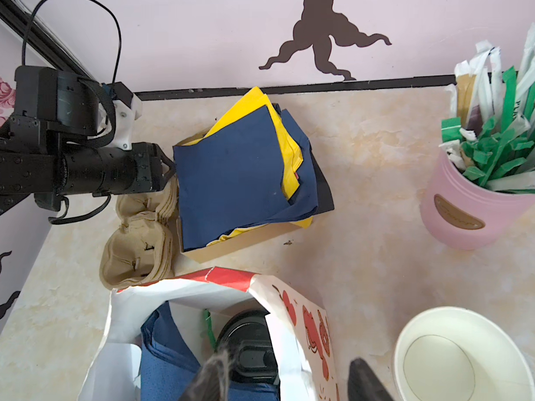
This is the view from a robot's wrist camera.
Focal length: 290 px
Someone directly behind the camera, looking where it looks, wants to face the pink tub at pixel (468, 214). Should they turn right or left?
Right
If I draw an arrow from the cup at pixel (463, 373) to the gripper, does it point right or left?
Left
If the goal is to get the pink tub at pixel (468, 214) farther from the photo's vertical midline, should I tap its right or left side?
Left
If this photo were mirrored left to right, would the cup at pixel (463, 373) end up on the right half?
No
